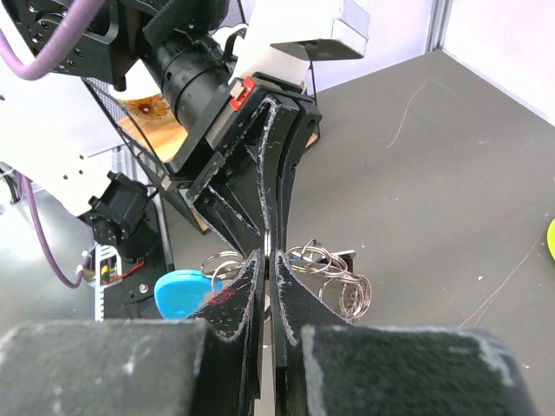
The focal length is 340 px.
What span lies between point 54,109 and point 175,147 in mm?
382

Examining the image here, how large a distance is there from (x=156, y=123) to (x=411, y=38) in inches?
26.69

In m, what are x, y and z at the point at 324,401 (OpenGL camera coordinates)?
(0.004, -0.017, -0.030)

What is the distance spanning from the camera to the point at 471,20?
72.4 centimetres

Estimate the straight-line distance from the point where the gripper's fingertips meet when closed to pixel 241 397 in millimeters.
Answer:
89

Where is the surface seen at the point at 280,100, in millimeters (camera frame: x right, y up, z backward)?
(2, 62, -192)

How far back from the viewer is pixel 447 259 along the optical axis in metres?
0.48

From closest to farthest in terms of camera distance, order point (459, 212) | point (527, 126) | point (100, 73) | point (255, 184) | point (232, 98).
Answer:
1. point (232, 98)
2. point (255, 184)
3. point (100, 73)
4. point (459, 212)
5. point (527, 126)

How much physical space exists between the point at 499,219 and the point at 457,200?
6.5 centimetres

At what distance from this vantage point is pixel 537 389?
1.219 feet

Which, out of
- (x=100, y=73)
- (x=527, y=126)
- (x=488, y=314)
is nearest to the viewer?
(x=100, y=73)

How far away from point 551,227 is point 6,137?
703mm

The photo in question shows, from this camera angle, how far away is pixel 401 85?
74.6 centimetres

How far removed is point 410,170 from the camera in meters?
0.59

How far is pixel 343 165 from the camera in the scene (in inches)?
24.57

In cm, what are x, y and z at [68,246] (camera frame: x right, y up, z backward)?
(-37.8, -6.5, -61.1)

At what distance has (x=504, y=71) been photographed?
2.254ft

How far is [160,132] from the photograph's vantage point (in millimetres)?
489

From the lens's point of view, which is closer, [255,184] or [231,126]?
[231,126]

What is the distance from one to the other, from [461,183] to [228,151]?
18.96 inches

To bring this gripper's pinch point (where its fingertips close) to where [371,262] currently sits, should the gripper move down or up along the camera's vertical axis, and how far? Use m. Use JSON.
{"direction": "down", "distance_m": 0.055}

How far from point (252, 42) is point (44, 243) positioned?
38.7cm

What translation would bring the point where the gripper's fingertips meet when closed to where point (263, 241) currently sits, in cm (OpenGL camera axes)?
(-0.6, 0.0, -7.7)

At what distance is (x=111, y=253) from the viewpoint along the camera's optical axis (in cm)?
58.5

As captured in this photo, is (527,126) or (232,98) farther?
(527,126)

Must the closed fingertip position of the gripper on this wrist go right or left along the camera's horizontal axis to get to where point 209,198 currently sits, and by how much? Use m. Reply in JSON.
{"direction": "left", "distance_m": 0.044}

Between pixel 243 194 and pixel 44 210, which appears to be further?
pixel 44 210
